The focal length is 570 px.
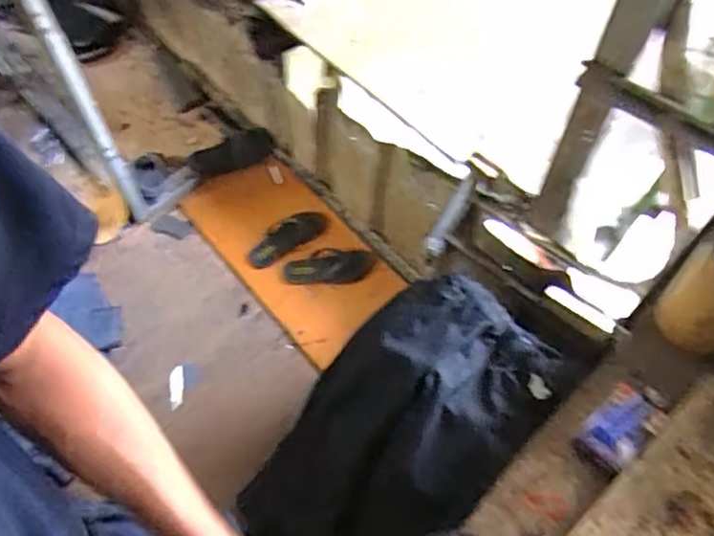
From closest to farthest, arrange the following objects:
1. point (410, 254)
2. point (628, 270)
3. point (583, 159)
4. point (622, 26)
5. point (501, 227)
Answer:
point (622, 26) < point (583, 159) < point (628, 270) < point (501, 227) < point (410, 254)

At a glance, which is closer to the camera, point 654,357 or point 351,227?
point 654,357

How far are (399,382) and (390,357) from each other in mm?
52

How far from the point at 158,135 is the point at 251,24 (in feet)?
2.64

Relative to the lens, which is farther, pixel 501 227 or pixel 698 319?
pixel 501 227

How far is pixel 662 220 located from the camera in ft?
3.60

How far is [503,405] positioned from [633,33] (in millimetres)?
634

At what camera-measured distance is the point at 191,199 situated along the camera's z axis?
2000mm

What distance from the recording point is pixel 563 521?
1.955ft

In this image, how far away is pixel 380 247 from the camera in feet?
5.89

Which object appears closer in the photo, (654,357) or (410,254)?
(654,357)

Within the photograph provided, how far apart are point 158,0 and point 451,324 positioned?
6.891 feet

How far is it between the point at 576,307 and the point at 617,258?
0.13 metres

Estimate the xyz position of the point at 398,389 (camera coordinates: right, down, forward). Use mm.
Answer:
(80, 238, 1138)

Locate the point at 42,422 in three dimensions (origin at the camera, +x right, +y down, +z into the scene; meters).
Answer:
(-0.220, 0.108, 0.391)

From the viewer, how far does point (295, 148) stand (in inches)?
76.00

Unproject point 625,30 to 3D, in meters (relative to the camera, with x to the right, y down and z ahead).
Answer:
(0.388, -0.344, 0.855)

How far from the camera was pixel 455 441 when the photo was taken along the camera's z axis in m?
1.08

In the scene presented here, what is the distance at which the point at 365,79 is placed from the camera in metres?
1.52

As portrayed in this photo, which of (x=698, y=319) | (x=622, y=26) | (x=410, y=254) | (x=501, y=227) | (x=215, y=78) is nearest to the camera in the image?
(x=698, y=319)

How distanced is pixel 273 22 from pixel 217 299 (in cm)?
85.8

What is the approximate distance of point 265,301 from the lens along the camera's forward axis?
1731mm

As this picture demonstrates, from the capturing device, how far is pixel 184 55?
2376 mm
